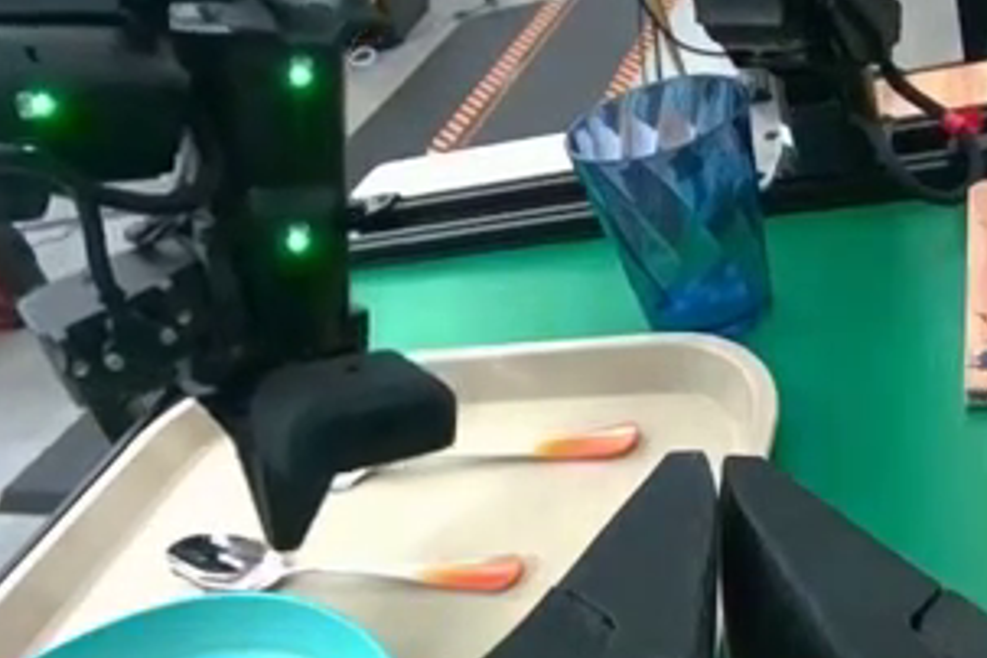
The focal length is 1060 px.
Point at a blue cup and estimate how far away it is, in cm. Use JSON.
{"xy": [672, 236], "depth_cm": 50.0}
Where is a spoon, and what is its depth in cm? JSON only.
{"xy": [216, 561], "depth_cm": 49.4}
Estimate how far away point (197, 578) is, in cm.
48.7
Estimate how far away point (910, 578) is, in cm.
7.6
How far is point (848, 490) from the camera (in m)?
0.421
